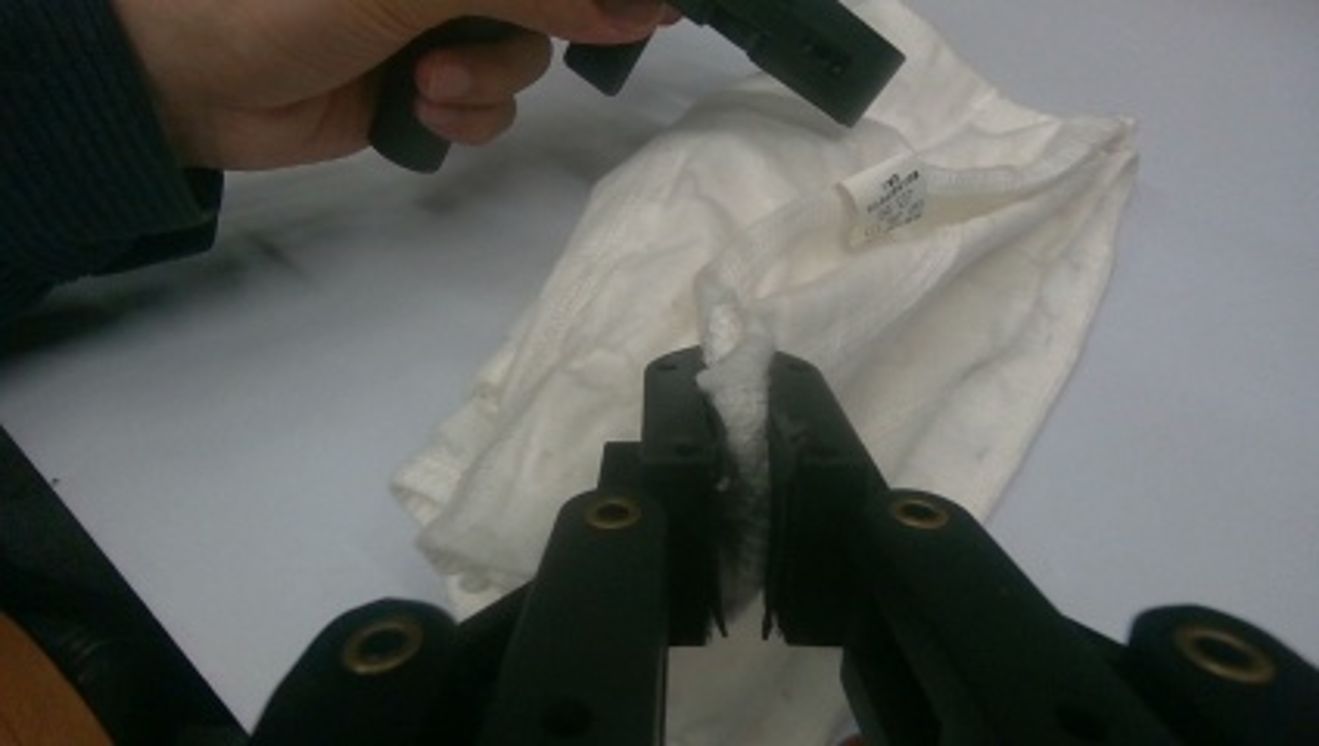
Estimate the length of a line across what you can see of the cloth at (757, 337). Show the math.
Real size ~ 12.7 cm
Opposite edges: (583, 217), (992, 501)
Apparent size = sqrt((992 - 583)**2 + (501 - 217)**2) = 498 px
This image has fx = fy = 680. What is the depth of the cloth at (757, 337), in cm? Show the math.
Distance = focal length * real size / apparent size = 680 * 12.7 / 498 = 17.3 cm
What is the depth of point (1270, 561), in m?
0.162
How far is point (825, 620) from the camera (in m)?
0.080
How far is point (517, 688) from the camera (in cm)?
5.1
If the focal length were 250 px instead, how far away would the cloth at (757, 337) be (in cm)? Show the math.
Distance = focal length * real size / apparent size = 250 * 12.7 / 498 = 6.4 cm
